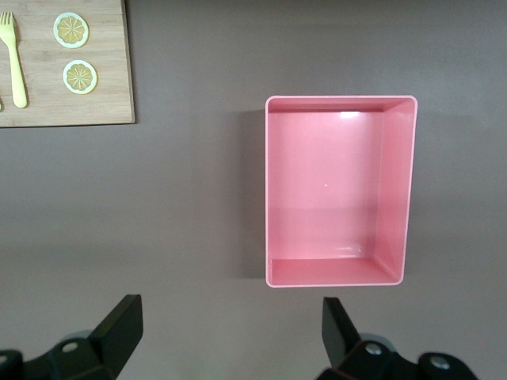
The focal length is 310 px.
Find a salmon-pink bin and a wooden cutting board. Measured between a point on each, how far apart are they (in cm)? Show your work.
Salmon-pink bin: at (341, 150), depth ≈ 59.3 cm
Wooden cutting board: at (53, 106), depth ≈ 56.2 cm
Gap across the image ≈ 54.5 cm
Depth gap = 59.3 - 56.2 = 3.1 cm
Straight-line distance = √(gap across the image² + depth gap²) = √(54.5² + 3.1²) = 54.6 cm
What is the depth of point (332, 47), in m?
0.560
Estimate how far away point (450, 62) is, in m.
0.567
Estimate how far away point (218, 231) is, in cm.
61.8
